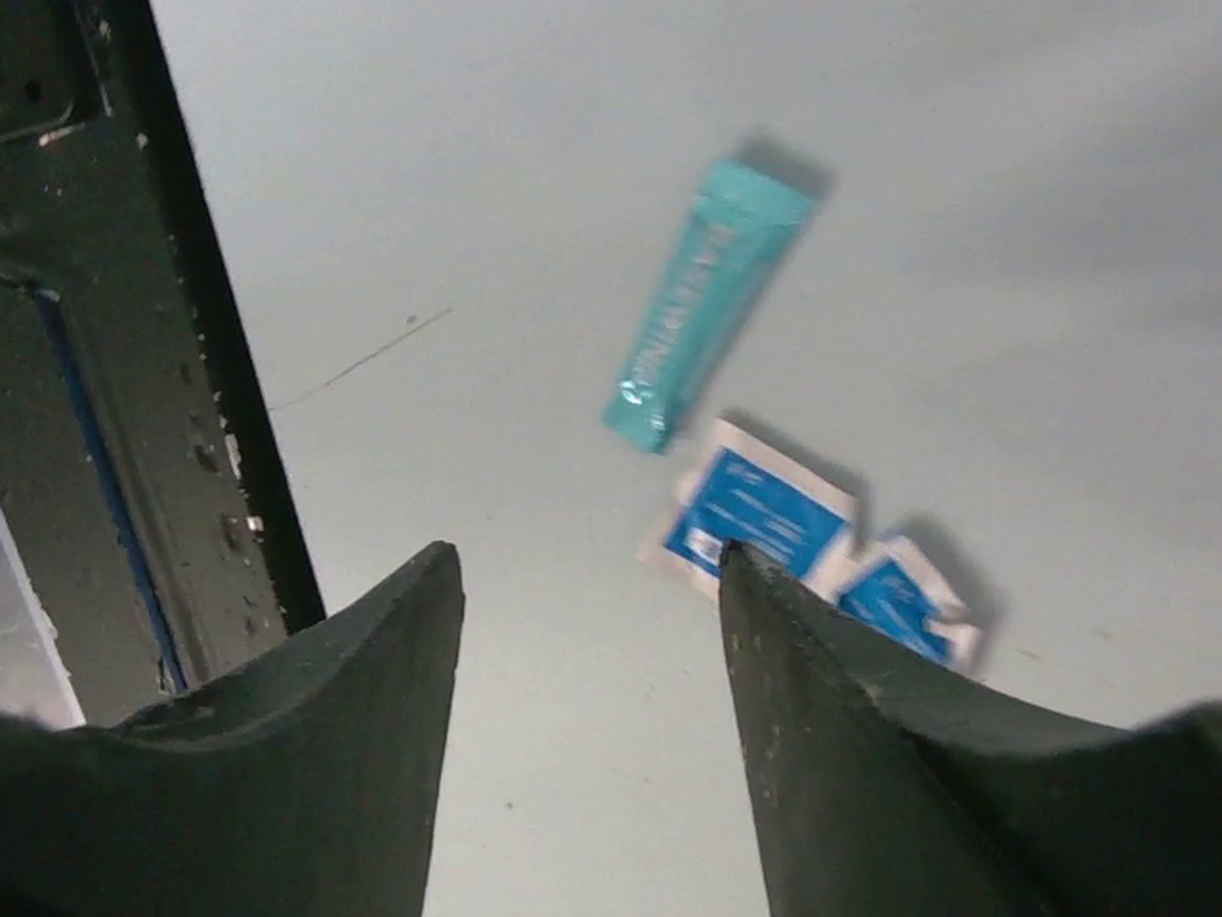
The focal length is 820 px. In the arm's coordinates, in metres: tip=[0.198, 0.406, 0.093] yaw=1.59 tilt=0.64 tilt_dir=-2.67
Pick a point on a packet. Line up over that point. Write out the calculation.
Packet: at (751, 497)
Where the gripper would land: (684, 437)
Offset right in the picture ~ 0.019 m
Offset up in the picture ~ -0.015 m
Picture right, in the arm's axes = (cos(yaw), sin(yaw)) = (cos(1.59), sin(1.59)) = (-0.019, 1.000)
Picture up, in the arm's axes = (-sin(yaw), cos(yaw)) = (-1.000, -0.019)
Move = offset right * picture right + offset up * picture up = 0.019 * (-0.019, 1.000) + (-0.015) * (-1.000, -0.019) = (0.015, 0.019) m
Target = tip + move = (0.198, 0.406) + (0.015, 0.019) = (0.213, 0.425) m
Length of the move = sqrt(0.015**2 + 0.019**2) = 0.024 m
Lined up before moving (within 0.02 m)? 0.024 >= 0.02, so no
